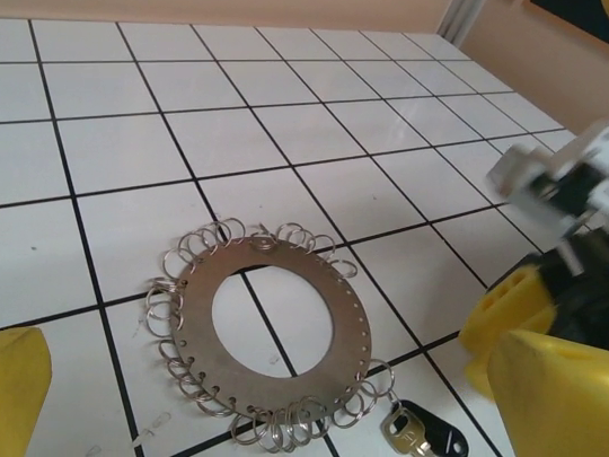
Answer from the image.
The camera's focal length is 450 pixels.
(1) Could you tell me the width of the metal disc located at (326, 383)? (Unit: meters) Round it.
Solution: 0.14 meters.
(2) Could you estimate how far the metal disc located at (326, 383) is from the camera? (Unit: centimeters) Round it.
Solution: 28 centimeters.
